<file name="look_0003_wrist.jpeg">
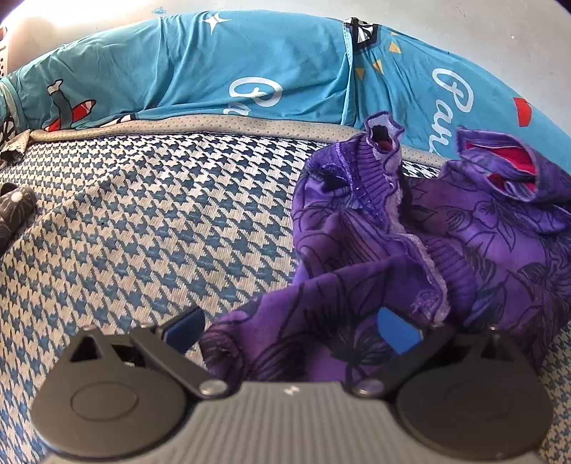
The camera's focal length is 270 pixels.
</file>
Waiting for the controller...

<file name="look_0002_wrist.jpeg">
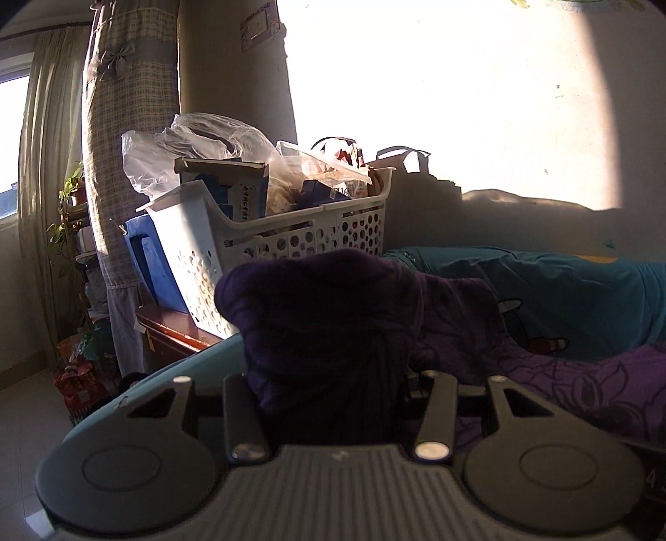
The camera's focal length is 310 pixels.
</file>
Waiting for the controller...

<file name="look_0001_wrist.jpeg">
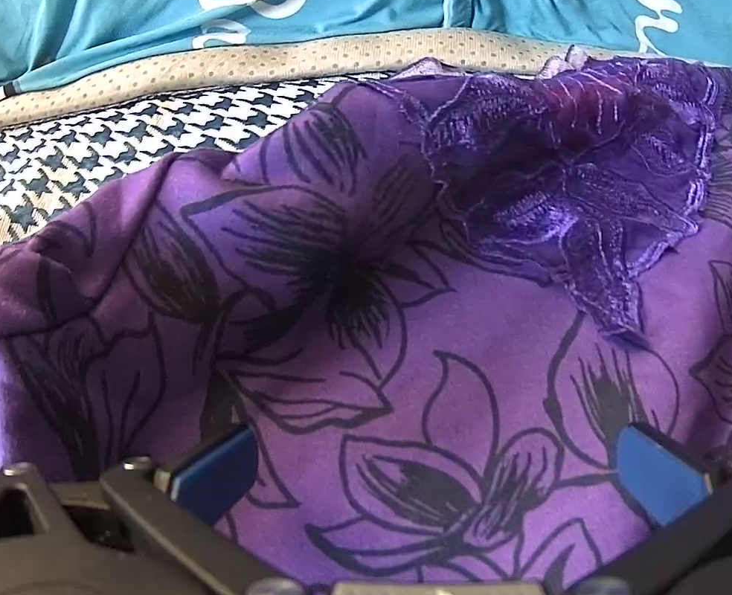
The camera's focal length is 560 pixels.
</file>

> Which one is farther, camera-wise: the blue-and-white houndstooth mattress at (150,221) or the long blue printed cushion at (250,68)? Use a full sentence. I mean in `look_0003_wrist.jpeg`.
Of the blue-and-white houndstooth mattress at (150,221) and the long blue printed cushion at (250,68), the one sitting further away is the long blue printed cushion.
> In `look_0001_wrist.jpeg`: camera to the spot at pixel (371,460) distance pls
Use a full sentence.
Seen from the camera, the spot at pixel (371,460) lies at a depth of 16.7 centimeters.
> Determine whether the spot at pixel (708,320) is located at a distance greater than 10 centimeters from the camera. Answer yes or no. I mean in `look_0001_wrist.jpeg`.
Yes.
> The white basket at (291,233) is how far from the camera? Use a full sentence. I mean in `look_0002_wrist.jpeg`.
The white basket at (291,233) appears at a camera distance of 39.9 centimeters.
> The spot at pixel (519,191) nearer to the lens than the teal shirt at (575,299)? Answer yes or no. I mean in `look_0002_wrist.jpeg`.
No.
